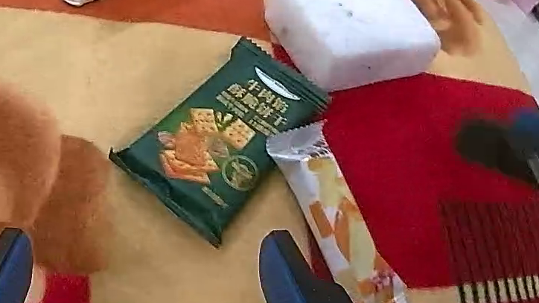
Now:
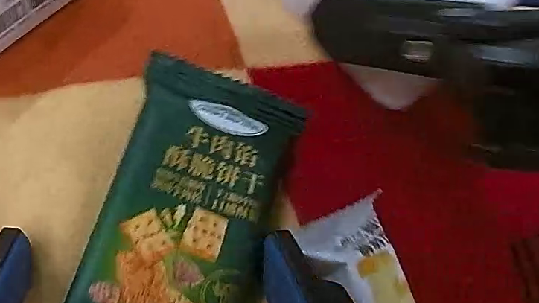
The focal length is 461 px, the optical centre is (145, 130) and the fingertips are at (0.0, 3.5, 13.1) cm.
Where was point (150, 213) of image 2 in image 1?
[210, 110]
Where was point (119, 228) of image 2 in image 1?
[189, 110]
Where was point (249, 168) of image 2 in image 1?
[279, 113]
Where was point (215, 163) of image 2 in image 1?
[259, 102]
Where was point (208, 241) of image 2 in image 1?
[239, 138]
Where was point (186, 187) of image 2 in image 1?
[236, 106]
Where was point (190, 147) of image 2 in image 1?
[247, 89]
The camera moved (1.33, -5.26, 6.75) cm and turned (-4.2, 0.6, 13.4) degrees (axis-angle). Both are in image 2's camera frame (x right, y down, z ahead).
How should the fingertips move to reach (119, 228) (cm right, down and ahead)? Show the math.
In image 1: (189, 110)
Lens distortion: small
With the camera's turn undone = (189, 110) rotated by (4.2, -0.6, -13.4) degrees = (175, 67)
Parallax in y = 67 - 228 = -161 px
Pixels from centre = 67 - 130 = -63 px
Depth = (focal length * move down - pixels from centre * move ahead) / parallax = (461 * (-5.26) - (-63) * 6.75) / (-161) = (-2424.86 - (-425.25)) / (-161) = -1999.61 / (-161) = 12.4 cm
Right of the camera = (x - centre x) * depth / focal length = (119 - 145) * 12.4 / 461 = -0.7 cm
Down from the camera = (y - centre y) * depth / focal length = (228 - 130) * 12.4 / 461 = 2.6 cm
Offset = (right, down, depth) - fingertips = (-0.7, 2.6, 12.4) - (0.0, 3.5, 13.1) = (-0.7, -0.9, -0.7) cm
If I closed now, would that point be between the fingertips? yes
